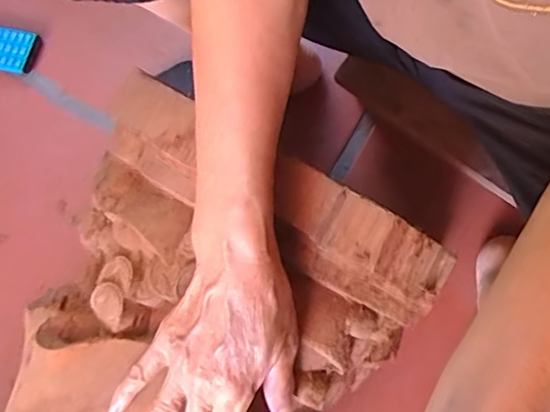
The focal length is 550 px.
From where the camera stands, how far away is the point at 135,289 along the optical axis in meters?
0.414

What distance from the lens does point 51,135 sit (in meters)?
0.674

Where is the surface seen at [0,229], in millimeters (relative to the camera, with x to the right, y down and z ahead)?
(-289, 20, 661)

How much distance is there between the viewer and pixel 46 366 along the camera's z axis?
0.440 metres

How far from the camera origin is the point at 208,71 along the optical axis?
324 mm

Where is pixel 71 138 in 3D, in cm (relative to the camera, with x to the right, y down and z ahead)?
(-22.5, -8.1, 66.9)

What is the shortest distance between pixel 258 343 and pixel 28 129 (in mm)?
457

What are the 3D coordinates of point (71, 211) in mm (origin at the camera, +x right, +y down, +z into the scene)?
(-217, 1, 655)

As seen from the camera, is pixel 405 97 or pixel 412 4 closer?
pixel 412 4

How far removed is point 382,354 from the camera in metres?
0.449

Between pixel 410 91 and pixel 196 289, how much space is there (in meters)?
0.281

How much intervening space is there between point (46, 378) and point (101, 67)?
14.15 inches

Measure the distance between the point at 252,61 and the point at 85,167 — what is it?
395mm

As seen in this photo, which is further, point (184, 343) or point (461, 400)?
point (184, 343)

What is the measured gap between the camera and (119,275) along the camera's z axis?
42.1 cm

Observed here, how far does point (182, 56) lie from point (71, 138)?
6.09 inches

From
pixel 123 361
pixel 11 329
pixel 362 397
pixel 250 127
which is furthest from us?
pixel 11 329

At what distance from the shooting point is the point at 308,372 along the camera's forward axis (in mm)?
409

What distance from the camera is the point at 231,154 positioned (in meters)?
0.330

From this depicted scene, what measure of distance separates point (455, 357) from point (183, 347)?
172mm

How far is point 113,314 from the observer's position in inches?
16.41

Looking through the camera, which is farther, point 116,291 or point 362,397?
point 362,397

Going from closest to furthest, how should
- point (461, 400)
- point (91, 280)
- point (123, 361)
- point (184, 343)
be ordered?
point (461, 400), point (184, 343), point (123, 361), point (91, 280)
